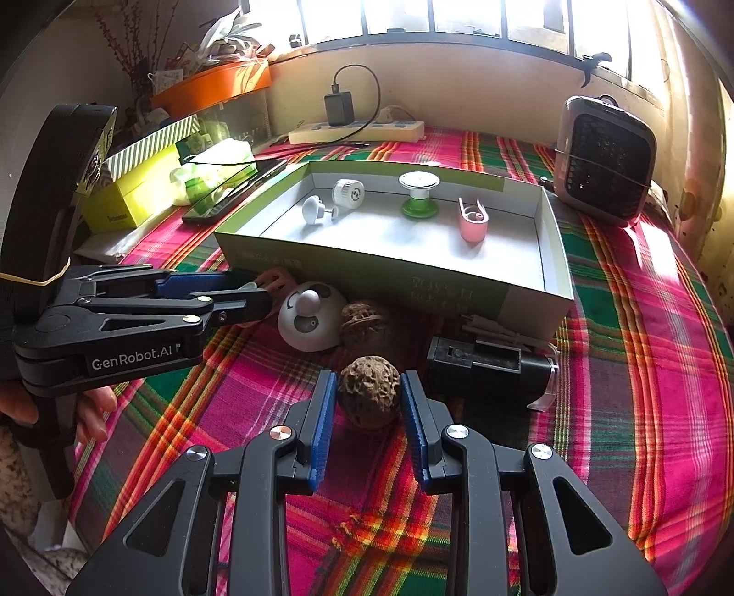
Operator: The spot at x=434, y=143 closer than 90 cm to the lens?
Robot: Yes
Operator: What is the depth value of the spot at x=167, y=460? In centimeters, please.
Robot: 11
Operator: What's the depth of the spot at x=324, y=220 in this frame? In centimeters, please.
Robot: 24
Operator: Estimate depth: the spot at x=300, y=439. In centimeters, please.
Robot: 8
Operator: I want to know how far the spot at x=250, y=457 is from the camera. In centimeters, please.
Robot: 7
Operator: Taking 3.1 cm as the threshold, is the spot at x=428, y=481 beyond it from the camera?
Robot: Yes
